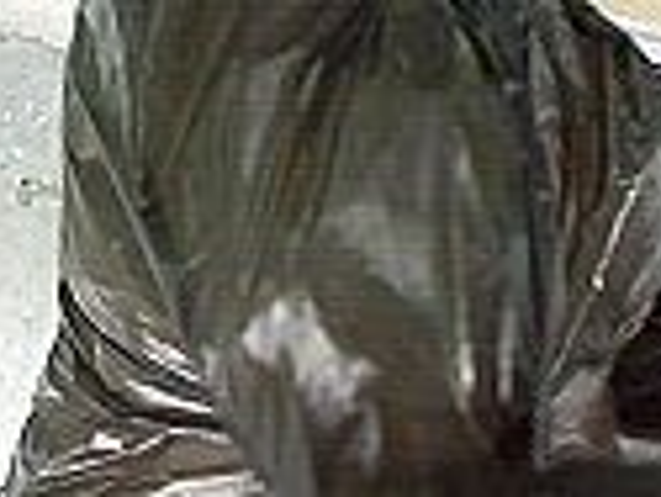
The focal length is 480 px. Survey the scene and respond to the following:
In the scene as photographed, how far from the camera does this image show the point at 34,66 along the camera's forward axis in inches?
26.04

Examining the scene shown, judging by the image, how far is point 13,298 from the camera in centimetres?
60.9

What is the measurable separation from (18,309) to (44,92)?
0.310 m

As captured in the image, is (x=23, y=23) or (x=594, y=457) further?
(x=23, y=23)

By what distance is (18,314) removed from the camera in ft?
1.998

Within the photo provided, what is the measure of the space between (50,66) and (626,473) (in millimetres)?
790

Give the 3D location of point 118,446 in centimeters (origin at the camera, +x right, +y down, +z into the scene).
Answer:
(-6.6, 6.2, 14.4)

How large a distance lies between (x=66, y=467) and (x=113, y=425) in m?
0.022

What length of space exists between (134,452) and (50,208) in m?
0.600

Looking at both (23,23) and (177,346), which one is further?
(23,23)

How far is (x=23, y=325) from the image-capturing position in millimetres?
610

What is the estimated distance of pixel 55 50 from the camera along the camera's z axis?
2.195 feet

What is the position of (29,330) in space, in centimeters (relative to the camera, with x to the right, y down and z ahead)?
(-40.1, 10.9, 61.1)

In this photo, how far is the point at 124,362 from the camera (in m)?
0.144

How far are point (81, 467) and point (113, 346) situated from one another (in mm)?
40

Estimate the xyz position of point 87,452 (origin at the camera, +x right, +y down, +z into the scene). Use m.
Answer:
(-0.077, 0.064, 0.146)

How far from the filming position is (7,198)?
623mm

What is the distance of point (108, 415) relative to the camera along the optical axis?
0.146 metres

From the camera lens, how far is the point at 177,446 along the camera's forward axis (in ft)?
0.461

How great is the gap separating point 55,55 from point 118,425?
2.311 feet
